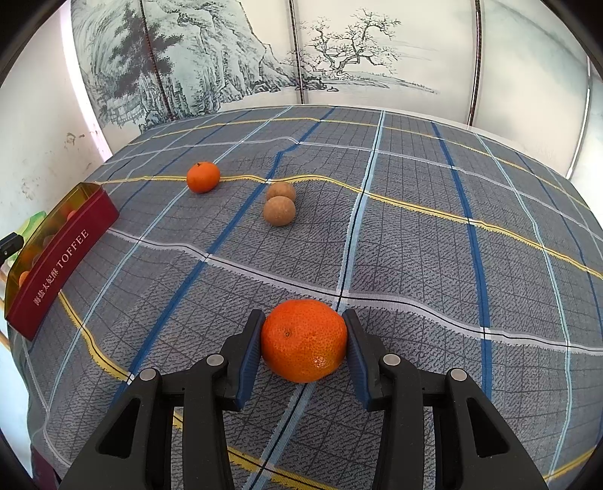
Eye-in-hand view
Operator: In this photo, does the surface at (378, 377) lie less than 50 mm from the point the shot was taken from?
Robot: No
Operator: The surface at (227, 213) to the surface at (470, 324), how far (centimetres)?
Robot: 21.5 cm
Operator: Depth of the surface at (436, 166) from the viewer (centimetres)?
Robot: 23.8 cm
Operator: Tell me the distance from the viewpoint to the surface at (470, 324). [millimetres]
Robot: 115 mm
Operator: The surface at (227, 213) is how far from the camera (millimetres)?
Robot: 206 mm
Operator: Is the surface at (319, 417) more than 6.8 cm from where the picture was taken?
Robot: Yes
